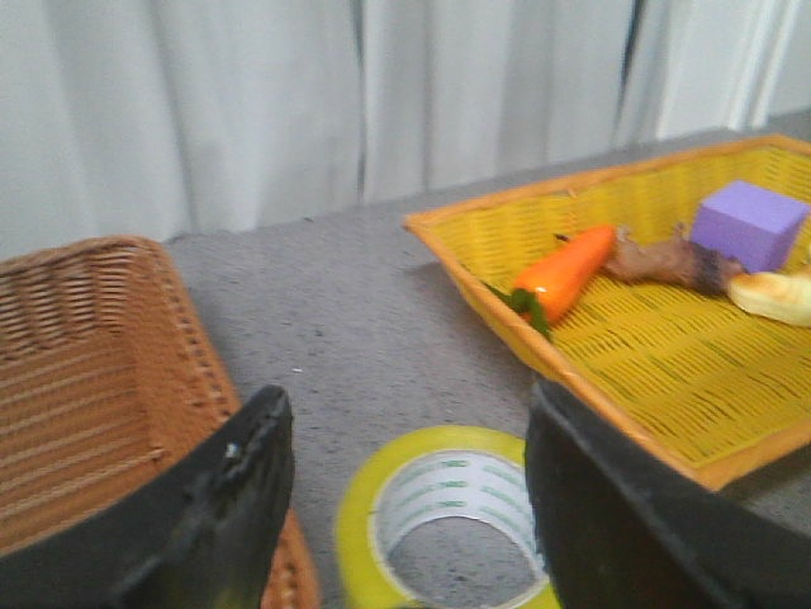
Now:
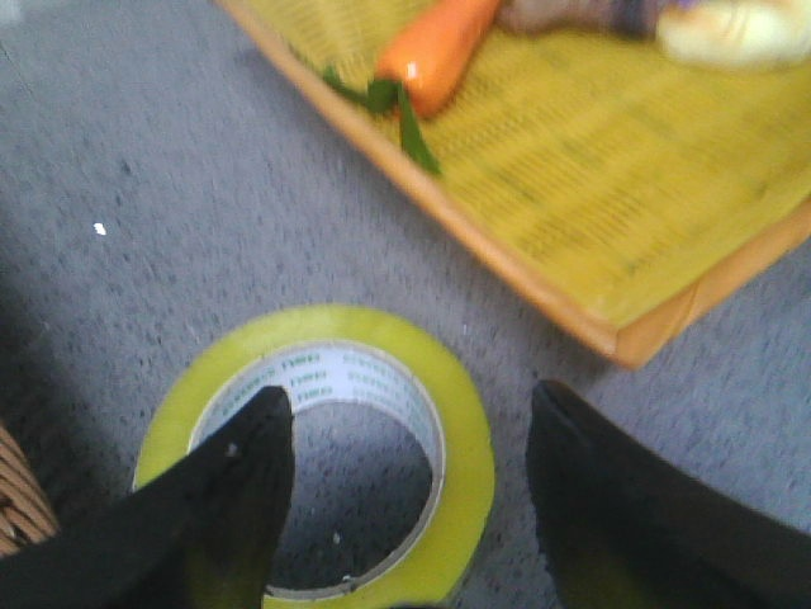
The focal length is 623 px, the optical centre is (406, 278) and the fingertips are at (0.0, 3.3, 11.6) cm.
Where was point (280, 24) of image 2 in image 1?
[450, 250]
